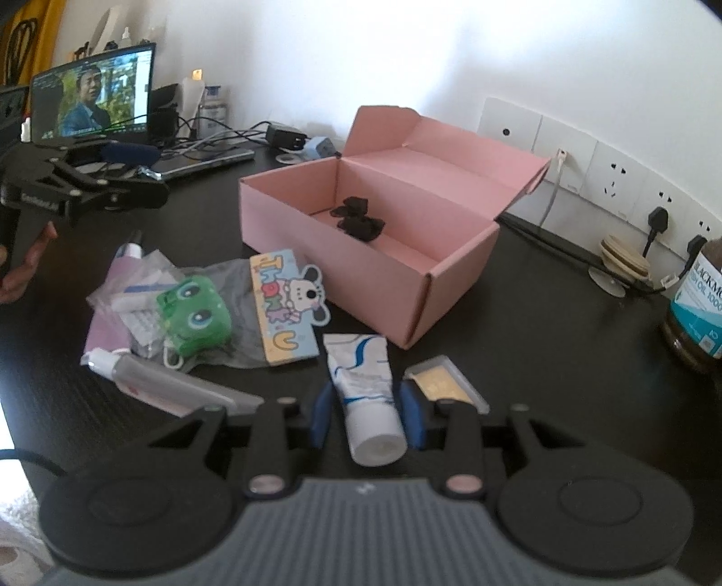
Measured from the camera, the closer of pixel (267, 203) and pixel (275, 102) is pixel (267, 203).
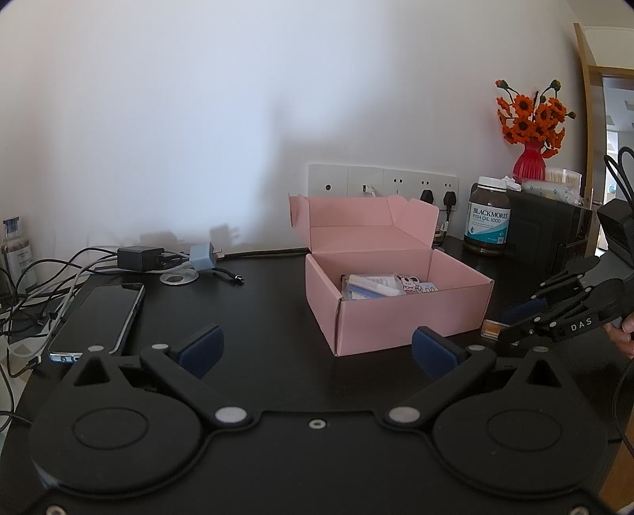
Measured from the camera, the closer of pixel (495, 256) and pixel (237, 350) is pixel (237, 350).
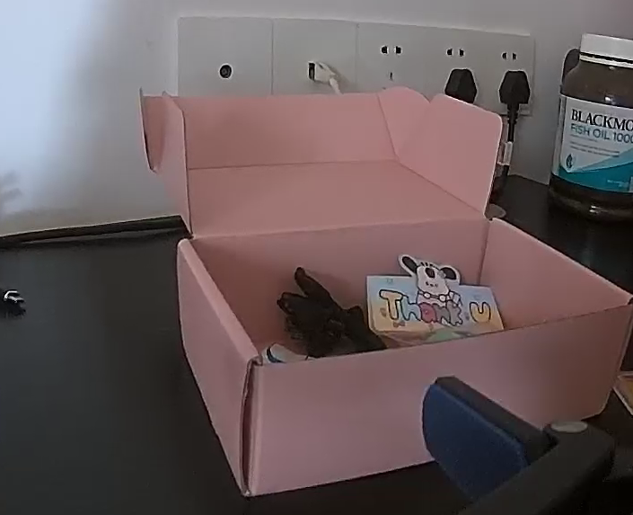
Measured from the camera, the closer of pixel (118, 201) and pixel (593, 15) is pixel (118, 201).
